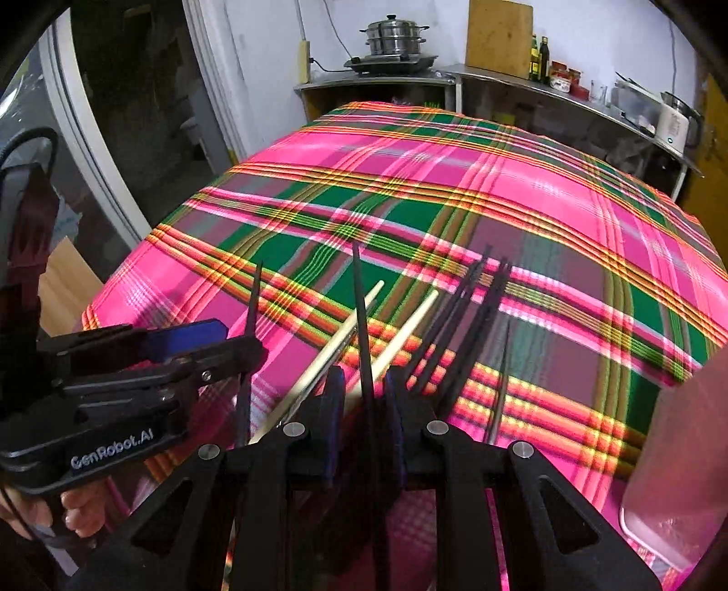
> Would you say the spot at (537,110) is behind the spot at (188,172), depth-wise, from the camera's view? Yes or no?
No.
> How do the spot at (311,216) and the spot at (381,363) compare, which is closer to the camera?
The spot at (381,363).
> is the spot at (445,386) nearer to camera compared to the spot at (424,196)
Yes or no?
Yes.
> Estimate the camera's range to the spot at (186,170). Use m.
2.287m.
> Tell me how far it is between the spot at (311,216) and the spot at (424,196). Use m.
0.094m.
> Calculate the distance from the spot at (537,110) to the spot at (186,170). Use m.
3.052m.
